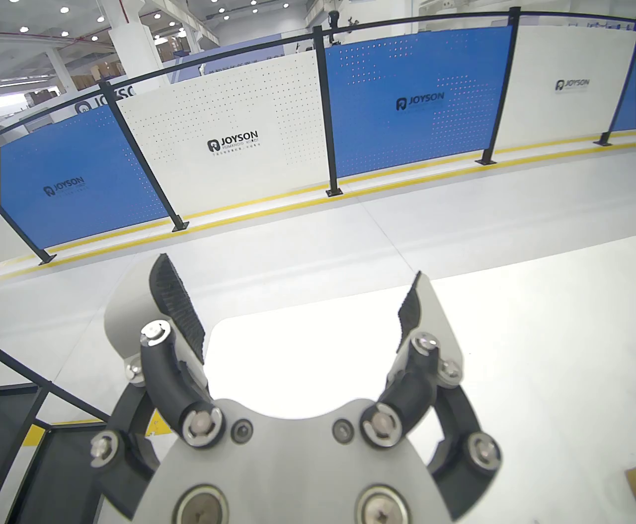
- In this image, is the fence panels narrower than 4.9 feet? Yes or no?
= yes
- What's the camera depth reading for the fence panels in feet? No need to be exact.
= 6
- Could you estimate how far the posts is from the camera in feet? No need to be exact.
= 6
